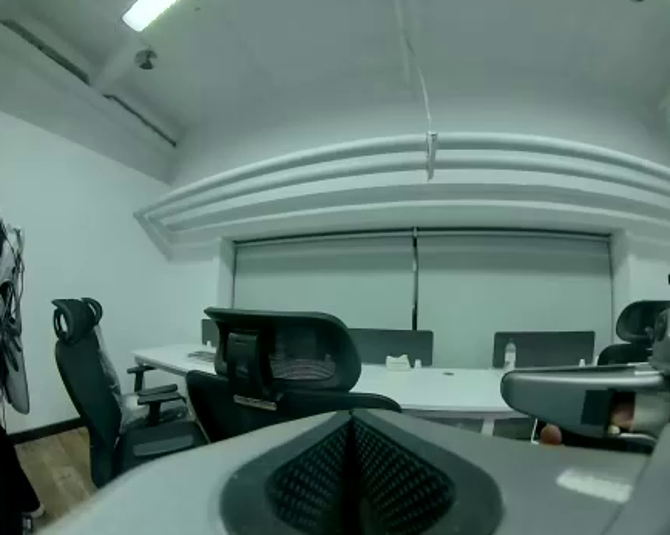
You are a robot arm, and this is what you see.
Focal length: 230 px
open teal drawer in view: No
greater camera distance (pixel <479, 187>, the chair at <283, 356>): Pixel <479, 187>
